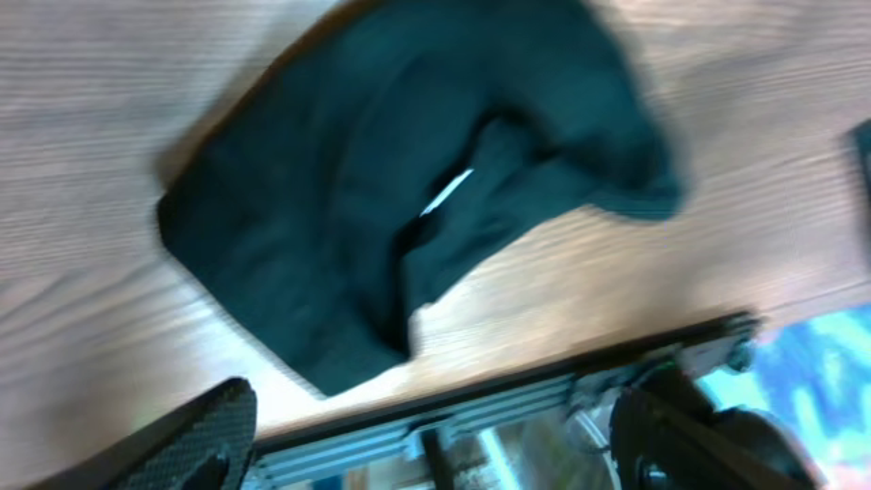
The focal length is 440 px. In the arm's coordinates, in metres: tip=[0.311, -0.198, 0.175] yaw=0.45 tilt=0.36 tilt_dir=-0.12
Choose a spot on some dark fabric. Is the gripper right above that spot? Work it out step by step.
Dark fabric: pixel (452, 86)
Going straight down, the gripper lands at: (336, 117)
Gap right in the picture ≈ 0.061 m
Gap up in the picture ≈ 0.012 m
Picture right, in the arm's axes = (cos(yaw), sin(yaw)) = (cos(0.45), sin(0.45)) = (0.900, 0.435)
Picture up, in the arm's axes = (-sin(yaw), cos(yaw)) = (-0.435, 0.900)
Move = gap right × picture right + gap up × picture up = 0.061 × (0.900, 0.435) + 0.012 × (-0.435, 0.900) = (0.050, 0.037) m
New position = tip + move = (0.311, -0.198) + (0.050, 0.037) = (0.361, -0.161) m
Length of the move = √(0.050² + 0.037²) = 0.062 m
Lined up (within 0.02 m)? 0.062 ≥ 0.02, so no
